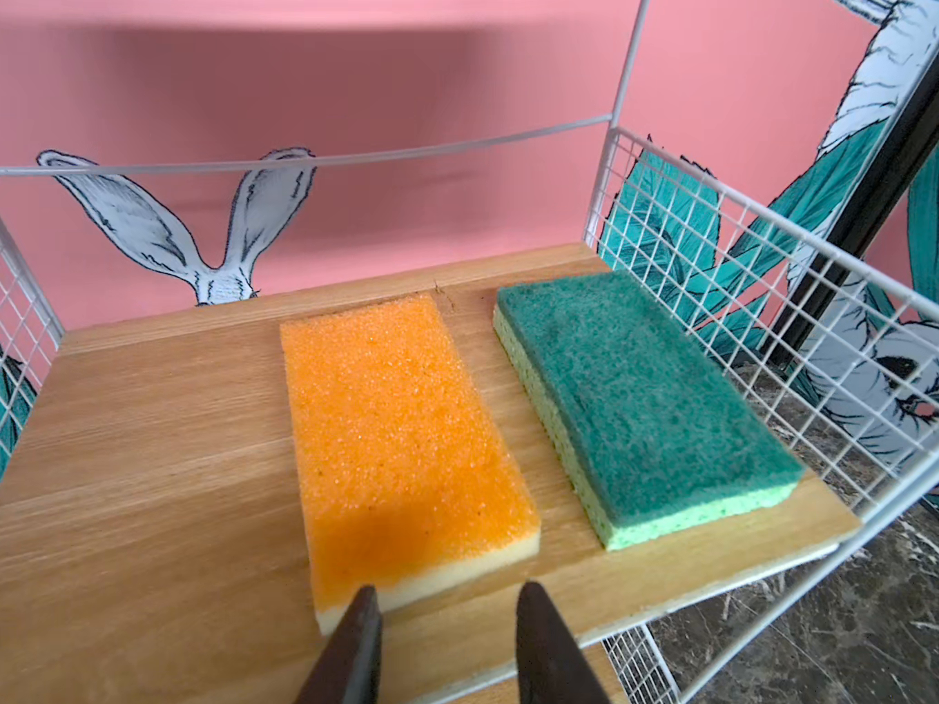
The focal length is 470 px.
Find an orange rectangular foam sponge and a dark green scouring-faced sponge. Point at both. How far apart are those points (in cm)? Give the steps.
Orange rectangular foam sponge: at (419, 513), depth ~ 14.2 cm
Dark green scouring-faced sponge: at (672, 457), depth ~ 15.5 cm
Offset in the image plane ~ 8.5 cm
Depth offset = 15.5 - 14.2 = 1.3 cm
Total distance = sqrt(offset in the image plane**2 + depth offset**2) = sqrt(8.5**2 + 1.3**2) = 8.6 cm
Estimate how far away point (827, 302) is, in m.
0.582
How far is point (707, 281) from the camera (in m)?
0.553
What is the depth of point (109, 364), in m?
0.215
